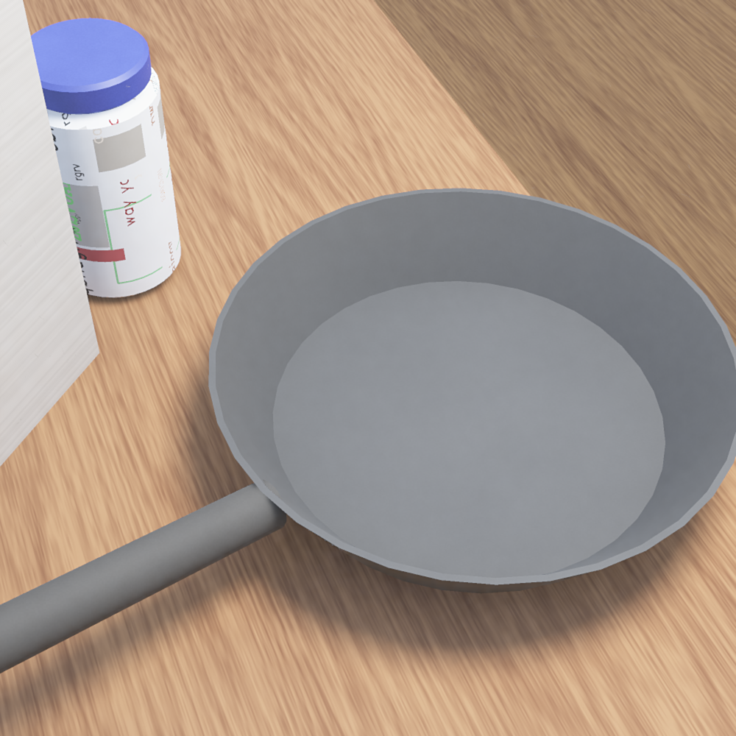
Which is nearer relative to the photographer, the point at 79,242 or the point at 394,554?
the point at 394,554

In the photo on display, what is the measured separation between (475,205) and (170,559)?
262 millimetres

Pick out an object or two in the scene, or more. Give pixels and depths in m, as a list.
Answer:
- jar [110,152]: 0.538 m

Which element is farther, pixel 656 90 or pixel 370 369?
pixel 656 90

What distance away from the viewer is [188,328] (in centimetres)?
59.6

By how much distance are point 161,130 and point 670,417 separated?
27.9 cm

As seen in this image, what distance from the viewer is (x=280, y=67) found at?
75.9cm

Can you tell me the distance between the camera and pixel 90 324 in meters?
0.566

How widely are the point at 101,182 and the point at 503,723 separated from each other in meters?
0.303

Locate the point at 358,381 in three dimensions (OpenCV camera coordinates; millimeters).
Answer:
(-4, 7, 568)

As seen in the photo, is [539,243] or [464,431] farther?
[539,243]

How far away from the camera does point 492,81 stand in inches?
82.26

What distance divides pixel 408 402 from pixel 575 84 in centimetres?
165.4

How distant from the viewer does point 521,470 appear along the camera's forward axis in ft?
1.748

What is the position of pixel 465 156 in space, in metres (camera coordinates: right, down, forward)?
(0.058, -0.127, 0.698)

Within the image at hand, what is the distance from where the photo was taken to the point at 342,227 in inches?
23.35

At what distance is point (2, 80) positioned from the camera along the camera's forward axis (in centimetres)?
44.5

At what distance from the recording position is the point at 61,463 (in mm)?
536
